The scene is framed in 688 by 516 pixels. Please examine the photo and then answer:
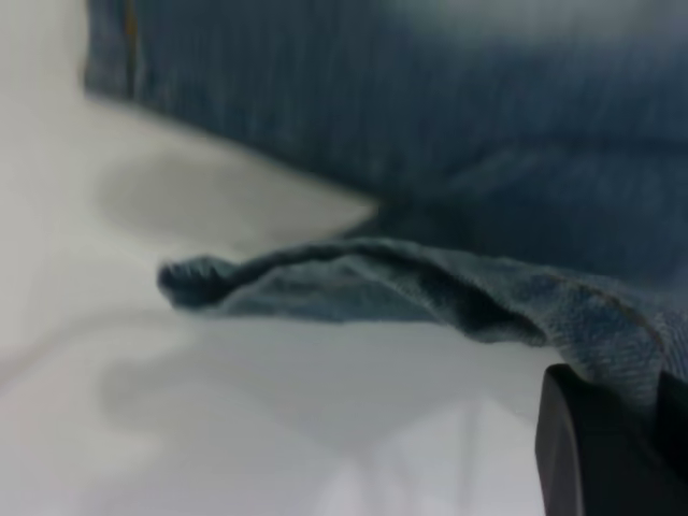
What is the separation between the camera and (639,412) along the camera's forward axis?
0.350 ft

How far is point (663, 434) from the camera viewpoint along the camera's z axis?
0.101 meters

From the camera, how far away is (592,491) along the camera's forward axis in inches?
3.40

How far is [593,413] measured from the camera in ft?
0.351

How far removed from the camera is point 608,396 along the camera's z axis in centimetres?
11.2
